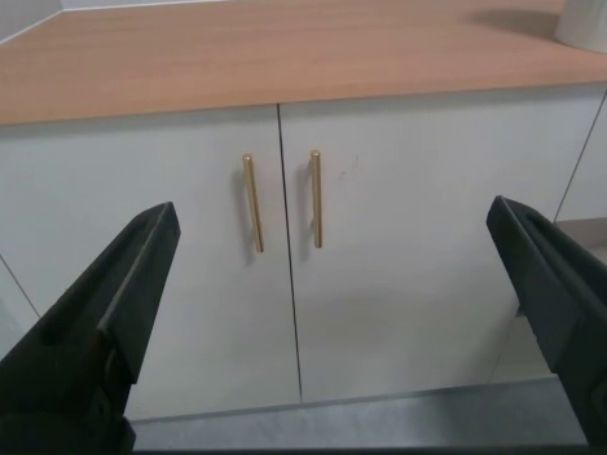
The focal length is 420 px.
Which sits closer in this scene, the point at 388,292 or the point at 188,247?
the point at 188,247

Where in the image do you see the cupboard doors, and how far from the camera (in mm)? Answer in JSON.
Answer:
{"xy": [409, 253], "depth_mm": 661}

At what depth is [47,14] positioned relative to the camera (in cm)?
83.5

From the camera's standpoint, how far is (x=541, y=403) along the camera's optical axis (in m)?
1.003

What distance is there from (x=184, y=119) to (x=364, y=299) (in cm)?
41.9

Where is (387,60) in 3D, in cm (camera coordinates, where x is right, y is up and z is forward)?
(10.8, 21.7, 54.3)

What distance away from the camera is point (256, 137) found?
0.501 meters

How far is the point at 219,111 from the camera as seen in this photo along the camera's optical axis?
47.4 centimetres

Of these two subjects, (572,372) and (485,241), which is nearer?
(572,372)

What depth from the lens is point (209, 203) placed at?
1.819ft

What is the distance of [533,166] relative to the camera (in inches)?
22.82

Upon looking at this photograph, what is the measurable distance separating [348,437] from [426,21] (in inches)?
34.94

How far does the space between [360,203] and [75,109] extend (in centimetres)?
36.4

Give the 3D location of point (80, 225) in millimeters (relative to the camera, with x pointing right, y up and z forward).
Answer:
(-293, 3, 548)

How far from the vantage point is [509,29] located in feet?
2.196

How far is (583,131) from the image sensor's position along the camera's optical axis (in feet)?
1.817

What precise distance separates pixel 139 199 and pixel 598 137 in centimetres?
61.7
